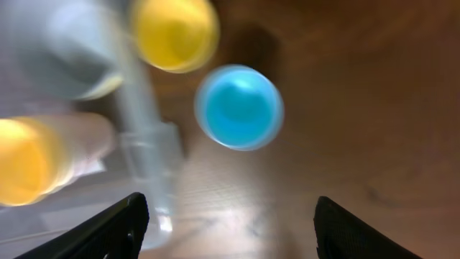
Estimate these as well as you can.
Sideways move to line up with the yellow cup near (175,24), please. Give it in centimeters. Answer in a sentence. The side-to-side move that centers the gripper on the yellow cup near (175,24) is 6.2 cm to the left.
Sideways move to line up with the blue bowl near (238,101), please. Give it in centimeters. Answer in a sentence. The side-to-side move that centers the gripper on the blue bowl near (238,101) is 1.2 cm to the right.
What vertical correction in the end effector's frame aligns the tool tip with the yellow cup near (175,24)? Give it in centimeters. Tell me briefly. The gripper should go 6.9 cm up.
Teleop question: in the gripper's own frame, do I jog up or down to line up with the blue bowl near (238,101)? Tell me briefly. The gripper should go down.
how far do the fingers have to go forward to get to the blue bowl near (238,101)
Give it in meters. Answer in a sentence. For the fingertips to be even with the blue bowl near (238,101), the arm must advance 0.209 m.
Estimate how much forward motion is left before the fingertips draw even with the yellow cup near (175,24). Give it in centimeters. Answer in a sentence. The yellow cup near (175,24) lies ahead of the gripper tips, along the gripper axis, by 21.7 cm.
